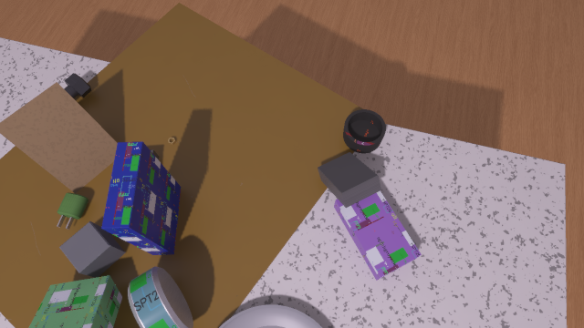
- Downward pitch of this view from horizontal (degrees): 66
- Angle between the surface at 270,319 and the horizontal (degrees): 23
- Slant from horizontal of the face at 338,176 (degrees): 35
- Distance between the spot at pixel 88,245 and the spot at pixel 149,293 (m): 0.121
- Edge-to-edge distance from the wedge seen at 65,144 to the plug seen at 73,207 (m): 0.007
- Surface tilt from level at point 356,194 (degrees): 55
